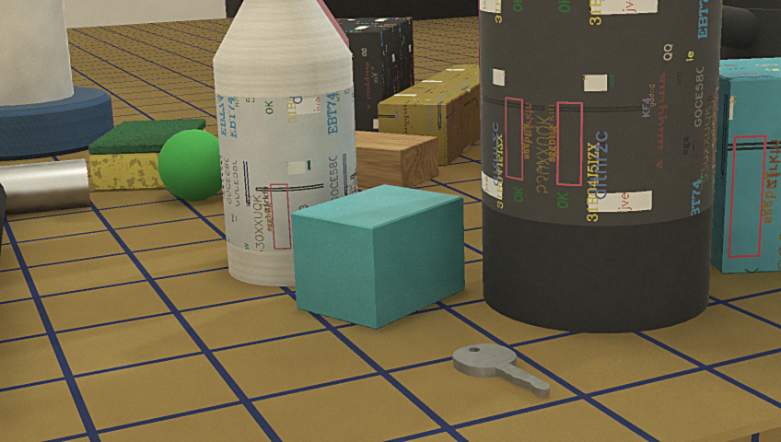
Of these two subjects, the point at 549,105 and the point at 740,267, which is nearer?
the point at 549,105

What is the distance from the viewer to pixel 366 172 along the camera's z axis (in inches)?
24.29

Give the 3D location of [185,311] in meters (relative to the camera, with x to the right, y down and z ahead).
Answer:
(-0.081, 0.036, 0.422)

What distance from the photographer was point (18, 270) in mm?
484

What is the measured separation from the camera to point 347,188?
0.453 meters

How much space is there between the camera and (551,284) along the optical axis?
0.385 m

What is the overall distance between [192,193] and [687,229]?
29.8 cm

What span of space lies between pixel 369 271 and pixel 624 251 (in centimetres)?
9.1

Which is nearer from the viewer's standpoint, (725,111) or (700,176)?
(700,176)

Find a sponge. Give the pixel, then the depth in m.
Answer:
(134, 154), 0.626 m

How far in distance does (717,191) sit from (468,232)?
0.411ft

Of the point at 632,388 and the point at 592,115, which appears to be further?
the point at 592,115

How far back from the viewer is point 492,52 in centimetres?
38.5

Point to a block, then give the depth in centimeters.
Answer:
[378, 254], 38.9 centimeters

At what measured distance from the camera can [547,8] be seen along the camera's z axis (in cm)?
36.1

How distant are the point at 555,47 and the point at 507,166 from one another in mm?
48

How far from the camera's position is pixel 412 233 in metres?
0.403

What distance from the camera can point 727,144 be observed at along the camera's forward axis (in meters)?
0.430

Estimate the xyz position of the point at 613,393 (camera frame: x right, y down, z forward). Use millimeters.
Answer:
(70, 54, 334)
